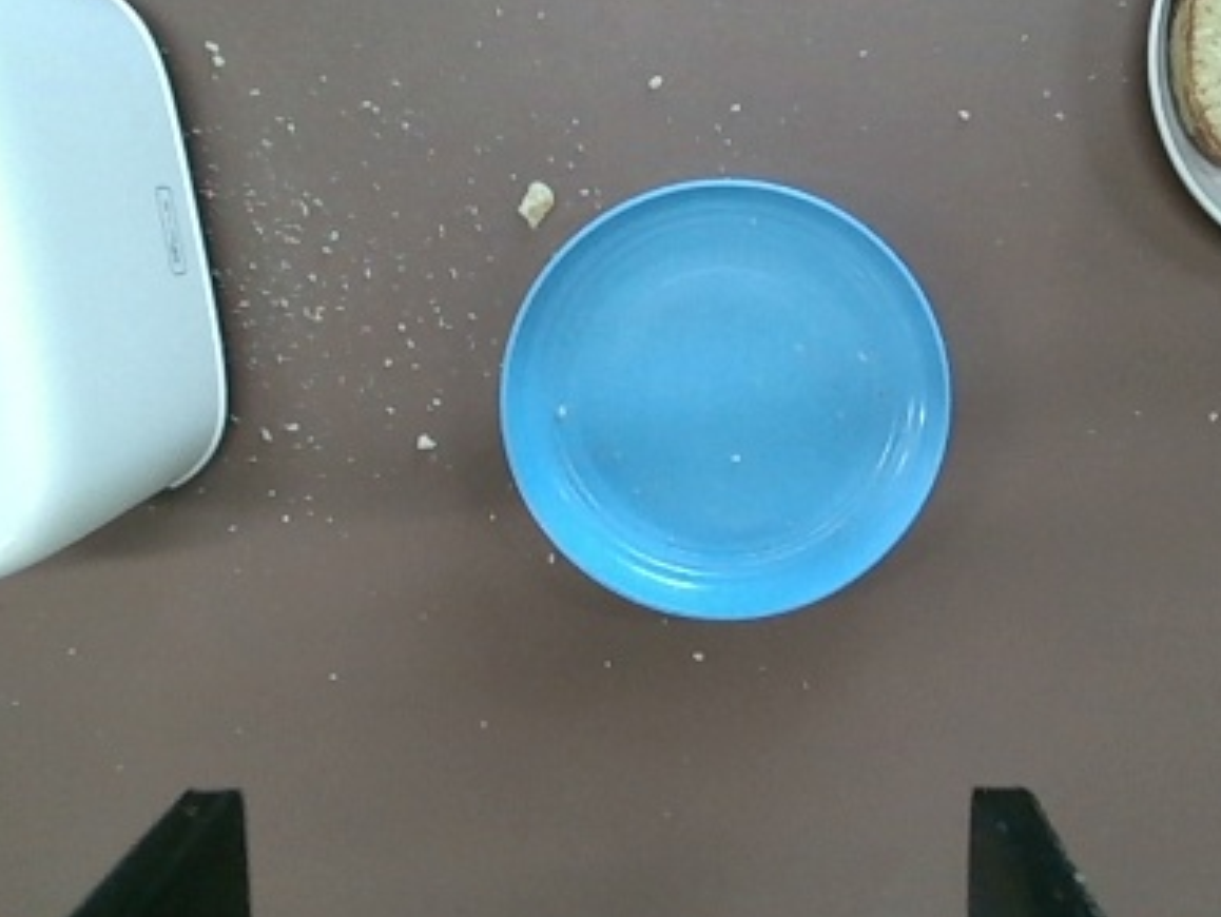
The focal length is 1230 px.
Can you estimate how wide the blue plate at (729,400) actually is? A rough figure will do.
198 mm.
